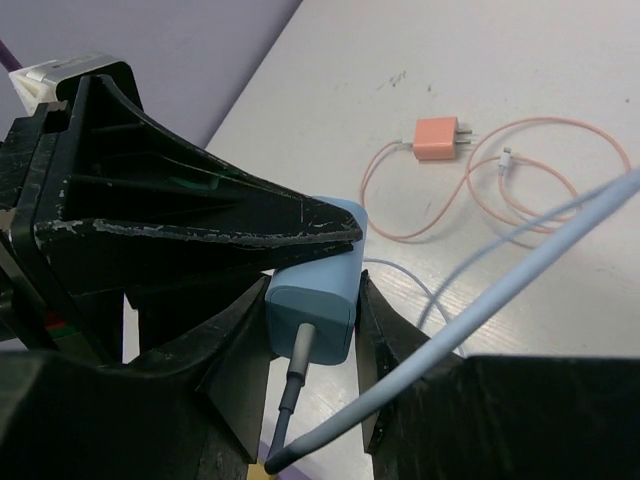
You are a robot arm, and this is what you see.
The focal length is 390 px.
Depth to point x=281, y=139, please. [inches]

21.6 in.

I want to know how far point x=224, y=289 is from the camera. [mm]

157 mm.

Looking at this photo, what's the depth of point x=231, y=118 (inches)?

24.1 in.

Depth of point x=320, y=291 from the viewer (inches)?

4.4 in.

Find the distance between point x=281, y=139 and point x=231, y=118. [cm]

11.7 cm.

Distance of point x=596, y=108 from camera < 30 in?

Yes.

